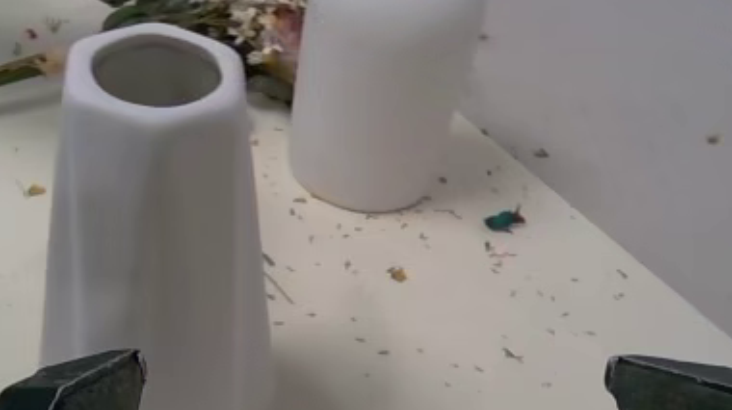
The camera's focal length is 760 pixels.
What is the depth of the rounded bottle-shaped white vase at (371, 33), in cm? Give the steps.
True size ≈ 7.4 cm
Edge pixels: (306, 14), (471, 62)
Size in pixels = √((471 - 306)² + (62 - 14)²) = 172 px
Distance = focal length × true size / size in pixels = 760 × 7.4 / 172 = 32.7 cm
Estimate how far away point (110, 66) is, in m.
0.179
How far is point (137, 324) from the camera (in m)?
0.197
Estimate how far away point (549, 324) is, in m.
0.344
